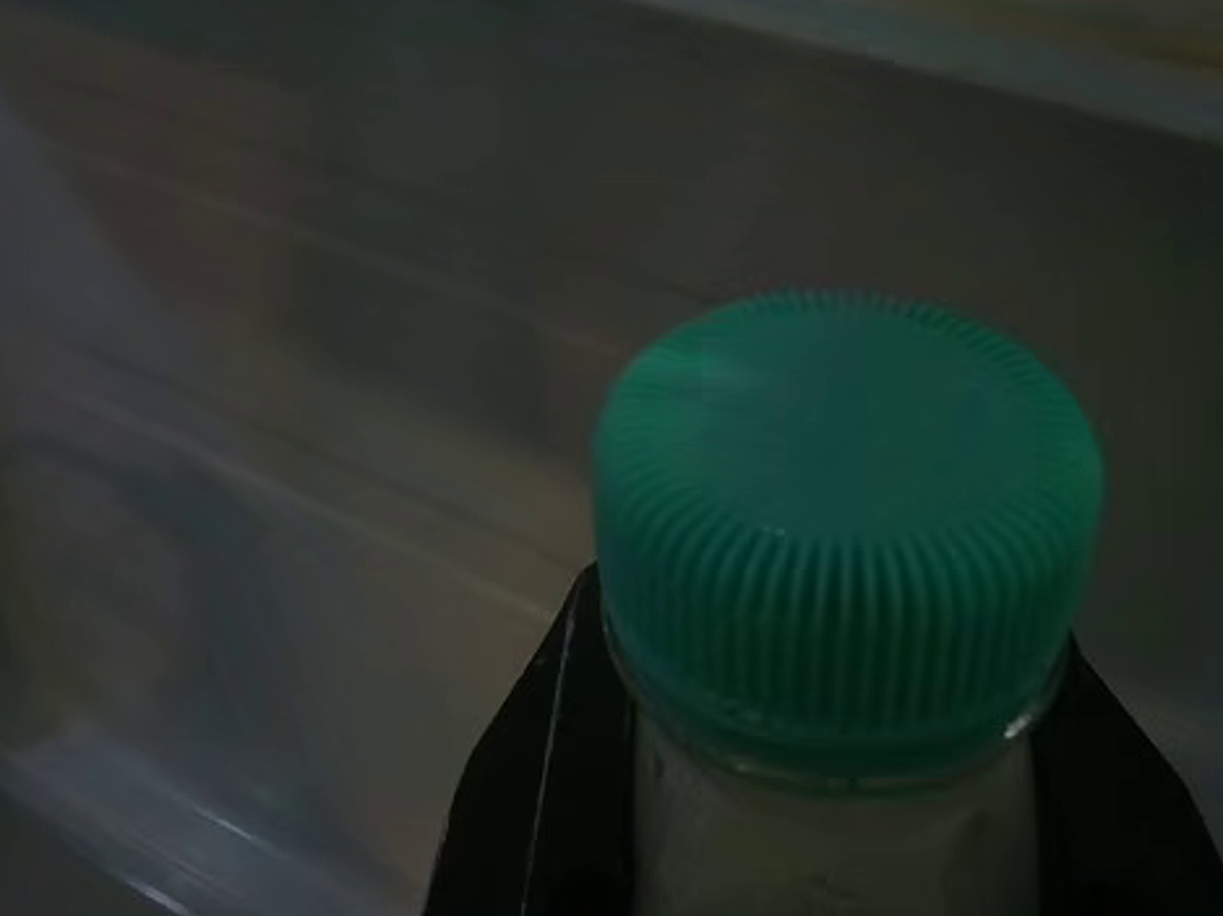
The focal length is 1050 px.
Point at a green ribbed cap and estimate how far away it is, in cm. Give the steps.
Position in the image: (848, 484)
Edge pixels: (598, 534), (1093, 534)
Apparent span = 1093 - 598 = 495 px
True span ≈ 3.1 cm
Distance from the camera = focal length × true span / apparent span = 1050 × 3.1 / 495 = 6.6 cm
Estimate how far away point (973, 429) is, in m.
0.067
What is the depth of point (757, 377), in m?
0.073
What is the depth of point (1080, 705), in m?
0.073
